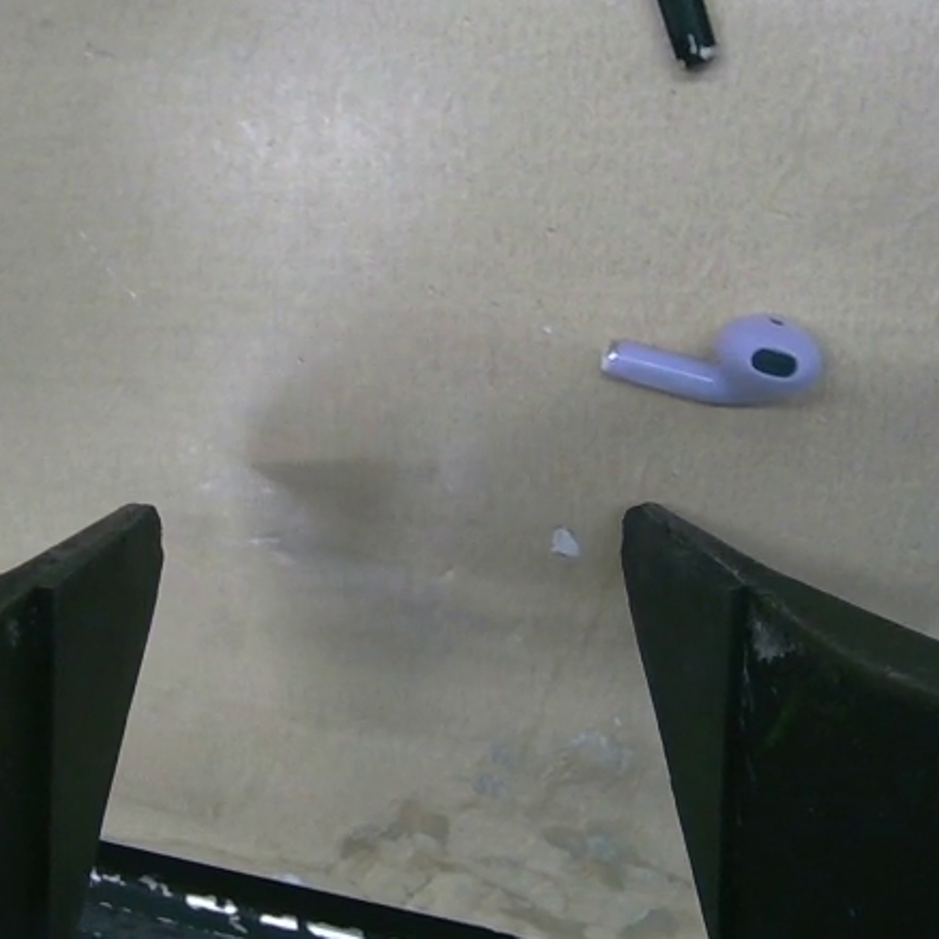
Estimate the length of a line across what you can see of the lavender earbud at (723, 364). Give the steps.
Real size: about 3.0 cm
Opposite edges: (626, 381), (817, 349)
Apparent size = sqrt((817 - 626)^2 + (381 - 349)^2) = 194 px
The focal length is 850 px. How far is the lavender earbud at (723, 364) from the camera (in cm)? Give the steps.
Depth = focal length * real size / apparent size = 850 * 3.0 / 194 = 13.1 cm
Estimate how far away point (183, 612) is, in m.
0.186
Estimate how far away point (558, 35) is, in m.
0.133
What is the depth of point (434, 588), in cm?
16.8
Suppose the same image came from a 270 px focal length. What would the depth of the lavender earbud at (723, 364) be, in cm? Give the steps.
Depth = focal length * real size / apparent size = 270 * 3.0 / 194 = 4.2 cm
